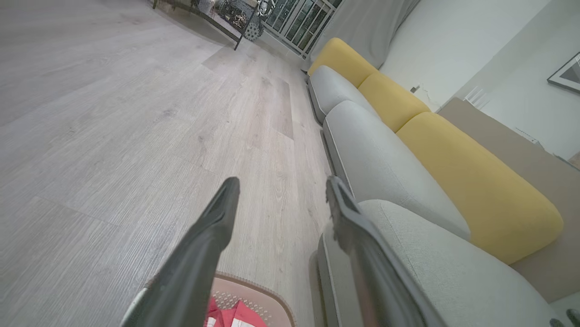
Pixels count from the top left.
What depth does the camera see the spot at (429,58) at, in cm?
roughly 250.0 cm

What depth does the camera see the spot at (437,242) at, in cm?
roughly 59.0 cm

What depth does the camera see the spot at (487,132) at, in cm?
roughly 156.1 cm

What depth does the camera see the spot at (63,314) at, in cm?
roughly 35.5 cm

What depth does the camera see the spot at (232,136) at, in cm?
roughly 106.0 cm

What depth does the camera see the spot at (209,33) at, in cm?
roughly 204.4 cm

